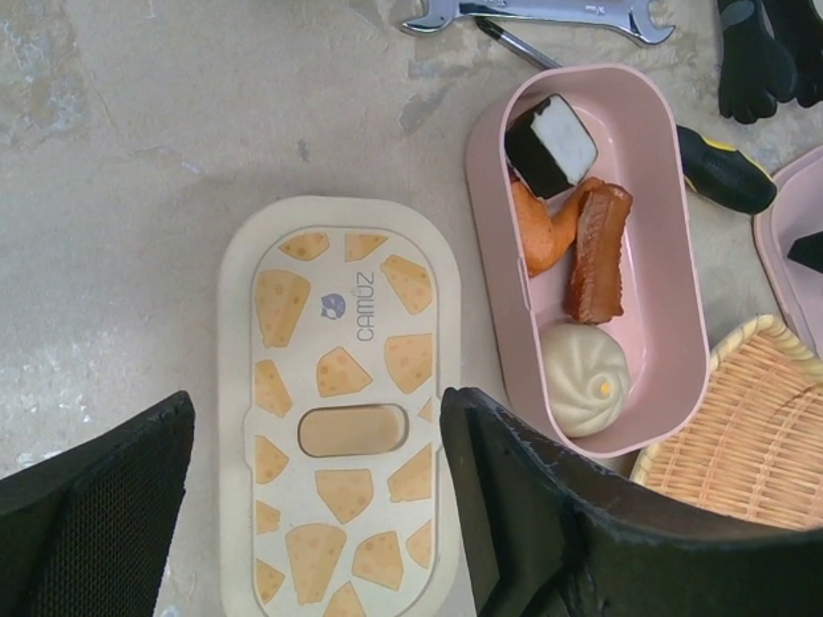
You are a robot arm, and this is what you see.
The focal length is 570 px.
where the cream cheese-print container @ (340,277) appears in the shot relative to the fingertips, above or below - above
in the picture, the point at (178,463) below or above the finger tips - below
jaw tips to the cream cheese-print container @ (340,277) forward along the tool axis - 0.079 m
